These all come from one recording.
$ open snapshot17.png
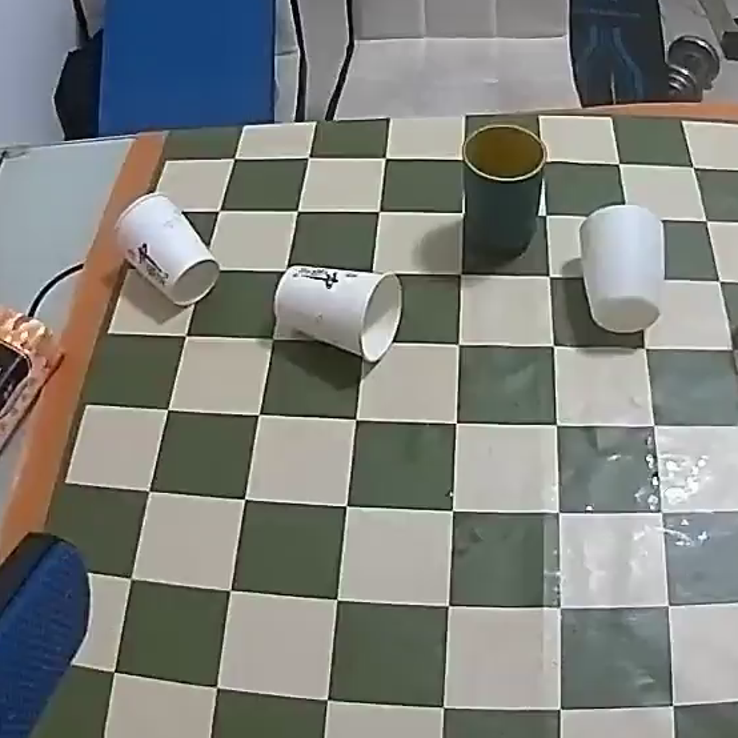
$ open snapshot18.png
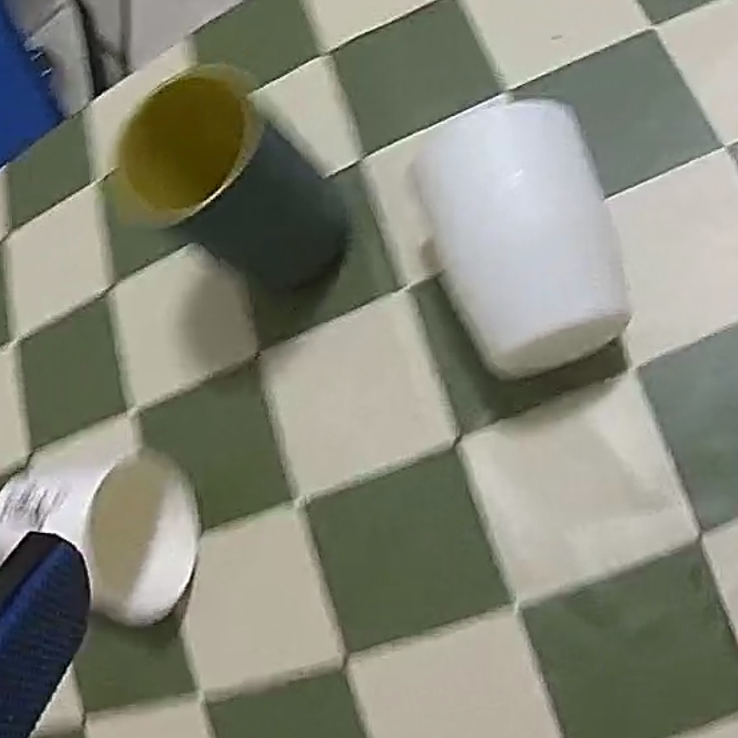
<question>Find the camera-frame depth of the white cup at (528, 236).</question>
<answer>~293 millimetres</answer>
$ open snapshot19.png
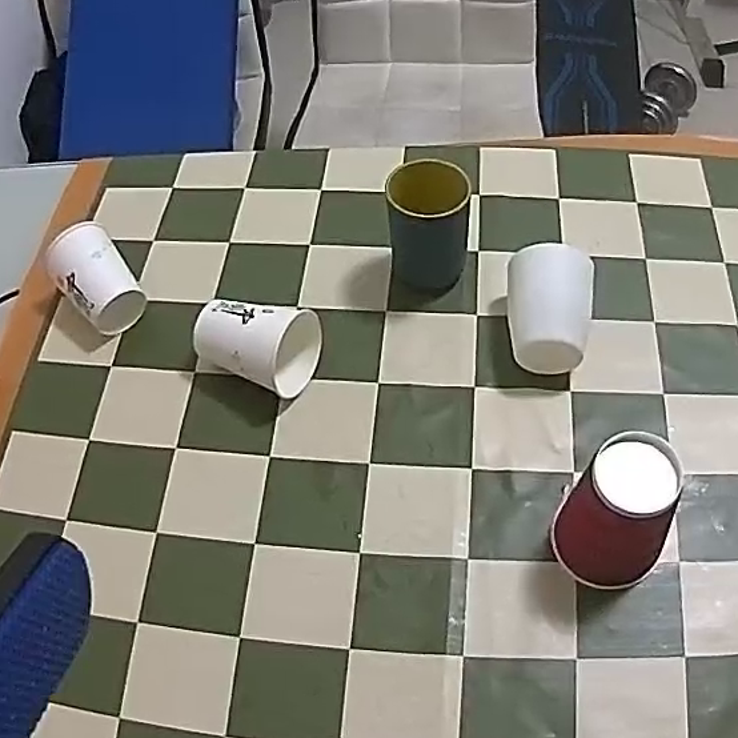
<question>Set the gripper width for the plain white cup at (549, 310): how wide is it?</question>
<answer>~69 millimetres</answer>
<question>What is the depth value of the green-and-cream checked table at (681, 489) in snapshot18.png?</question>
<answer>~306 millimetres</answer>
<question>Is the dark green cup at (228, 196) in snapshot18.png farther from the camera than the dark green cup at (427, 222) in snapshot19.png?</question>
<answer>no</answer>
